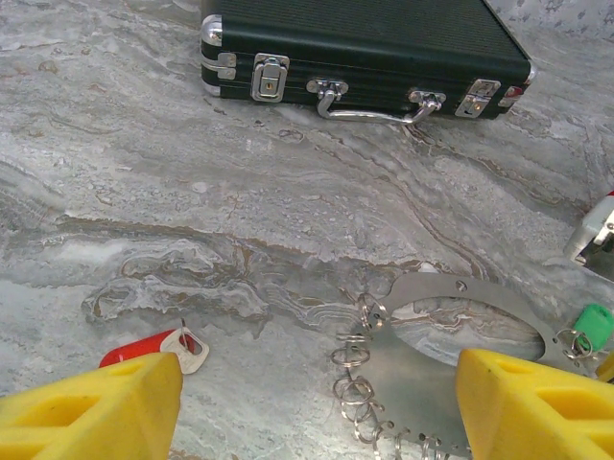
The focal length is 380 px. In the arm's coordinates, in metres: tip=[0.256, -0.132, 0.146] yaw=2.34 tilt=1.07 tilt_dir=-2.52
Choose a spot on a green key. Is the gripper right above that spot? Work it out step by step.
Green key: at (596, 321)
Going straight down, the gripper lands at: (254, 433)
Offset right in the picture ≈ 0.253 m
Offset up in the picture ≈ 0.081 m
Picture right, in the arm's axes = (cos(yaw), sin(yaw)) = (cos(2.34), sin(2.34)) = (-0.696, 0.718)
Picture up, in the arm's axes = (-sin(yaw), cos(yaw)) = (-0.718, -0.696)
Move = offset right * picture right + offset up * picture up = 0.253 * (-0.696, 0.718) + 0.081 * (-0.718, -0.696) = (-0.234, 0.125) m
Goal = tip + move = (0.256, -0.132) + (-0.234, 0.125) = (0.022, -0.007) m
Length of the move = sqrt((-0.234)^2 + 0.125^2) = 0.265 m
Lined up (within 0.02 m)? 0.265 >= 0.02, so no
